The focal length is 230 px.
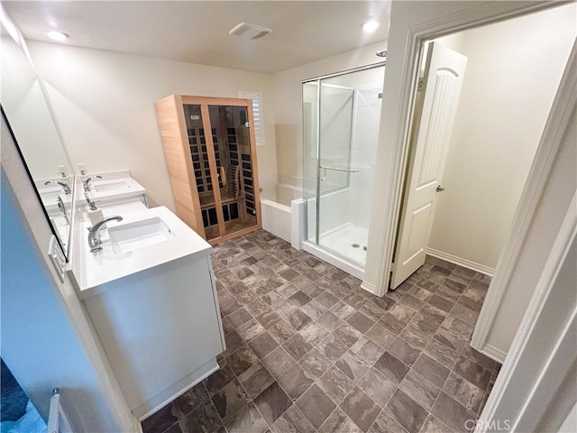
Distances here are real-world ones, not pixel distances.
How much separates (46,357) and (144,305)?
44 cm

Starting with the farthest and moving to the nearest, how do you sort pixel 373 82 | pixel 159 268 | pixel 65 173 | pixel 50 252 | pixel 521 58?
1. pixel 373 82
2. pixel 521 58
3. pixel 65 173
4. pixel 159 268
5. pixel 50 252

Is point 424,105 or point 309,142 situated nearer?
point 424,105

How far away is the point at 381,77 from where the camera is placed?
266 centimetres

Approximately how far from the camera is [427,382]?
1390 mm

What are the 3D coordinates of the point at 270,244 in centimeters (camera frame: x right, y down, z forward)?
(-26, 38, 314)

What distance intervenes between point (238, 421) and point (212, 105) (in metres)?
3.02

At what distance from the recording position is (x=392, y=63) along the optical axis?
1555mm

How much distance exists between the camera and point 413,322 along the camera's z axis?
1810mm

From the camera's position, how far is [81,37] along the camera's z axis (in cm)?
223

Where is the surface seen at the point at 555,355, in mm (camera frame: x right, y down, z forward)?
(851, 444, 717)

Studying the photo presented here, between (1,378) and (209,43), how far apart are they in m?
3.04

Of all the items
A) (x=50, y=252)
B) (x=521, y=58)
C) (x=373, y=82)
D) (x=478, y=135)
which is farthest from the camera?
(x=373, y=82)

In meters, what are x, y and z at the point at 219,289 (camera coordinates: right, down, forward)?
(-0.70, 0.73, 2.27)

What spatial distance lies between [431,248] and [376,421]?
6.91 feet

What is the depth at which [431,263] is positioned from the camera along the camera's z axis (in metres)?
2.57

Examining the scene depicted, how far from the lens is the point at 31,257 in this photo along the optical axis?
59cm

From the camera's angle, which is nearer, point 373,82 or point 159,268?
point 159,268

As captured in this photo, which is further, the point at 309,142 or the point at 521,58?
the point at 309,142

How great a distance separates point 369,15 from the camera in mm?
1991

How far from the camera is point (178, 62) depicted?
3127mm

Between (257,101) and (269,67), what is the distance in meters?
0.62

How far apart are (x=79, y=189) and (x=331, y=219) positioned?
9.19 feet
